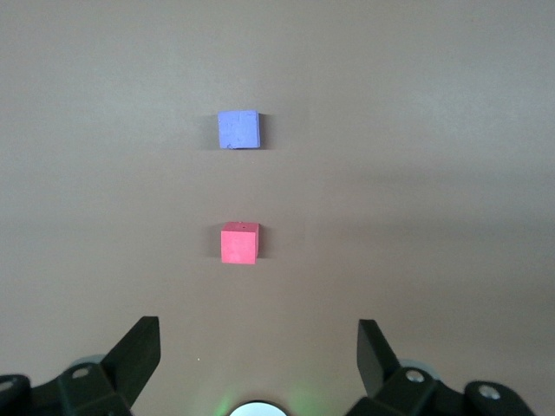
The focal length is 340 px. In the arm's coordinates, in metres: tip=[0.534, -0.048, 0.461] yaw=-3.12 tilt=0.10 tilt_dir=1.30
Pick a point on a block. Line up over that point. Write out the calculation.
Block: at (239, 236)
Spot straight below the gripper: (281, 199)
Offset right in the image ≈ -0.073 m
Offset up in the image ≈ -0.054 m
Image right, in the arm's axes = (cos(yaw), sin(yaw)) = (cos(-3.12), sin(-3.12)) = (-1.000, -0.022)
Image up, in the arm's axes = (-sin(yaw), cos(yaw)) = (0.022, -1.000)
Move = offset right * image right + offset up * image up = -0.073 * (-1.000, -0.022) + (-0.054) * (0.022, -1.000) = (0.072, 0.056) m
Target = tip + move = (0.534, -0.048) + (0.072, 0.056) = (0.606, 0.008) m
Length of the move = sqrt(0.072^2 + 0.056^2) = 0.091 m
Already lined up (within 0.02 m)? 0.091 >= 0.02, so no
